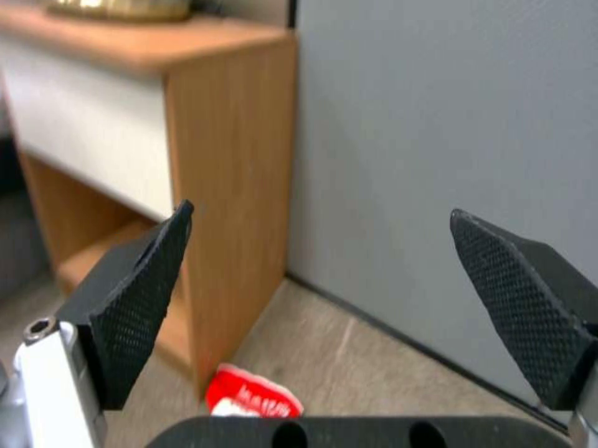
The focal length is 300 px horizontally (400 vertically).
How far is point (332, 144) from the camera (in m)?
0.59
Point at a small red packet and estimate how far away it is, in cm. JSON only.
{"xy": [237, 392], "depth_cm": 51.6}
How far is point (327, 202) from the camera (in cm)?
63.5
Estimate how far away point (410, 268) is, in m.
0.58
